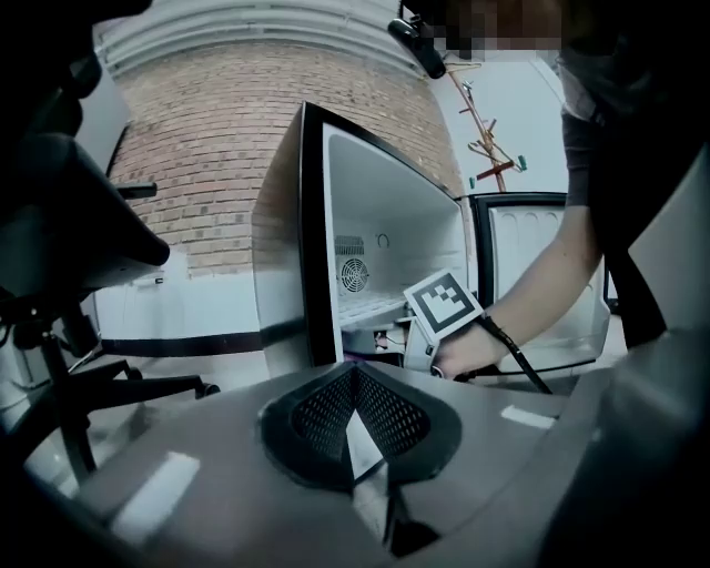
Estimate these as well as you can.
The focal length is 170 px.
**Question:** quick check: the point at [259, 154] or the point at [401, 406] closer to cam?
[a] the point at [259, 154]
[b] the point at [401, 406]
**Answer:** [b]

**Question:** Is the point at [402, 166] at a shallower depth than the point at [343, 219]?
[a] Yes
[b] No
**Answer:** [a]

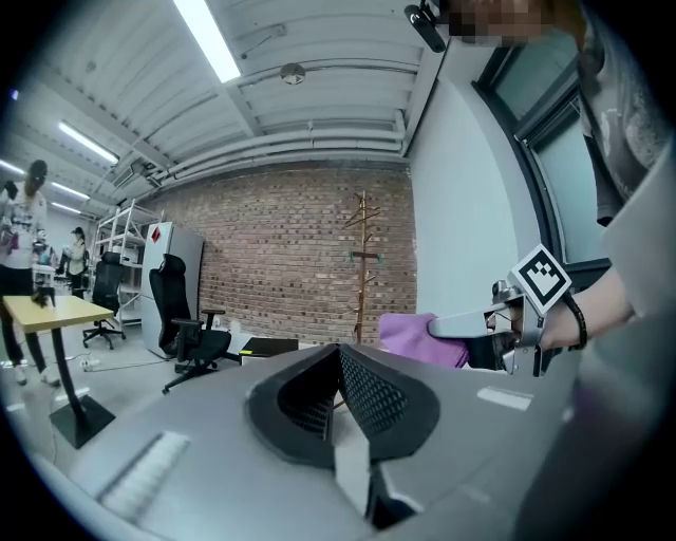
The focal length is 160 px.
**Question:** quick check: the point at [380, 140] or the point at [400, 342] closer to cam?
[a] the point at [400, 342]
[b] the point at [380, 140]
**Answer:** [a]

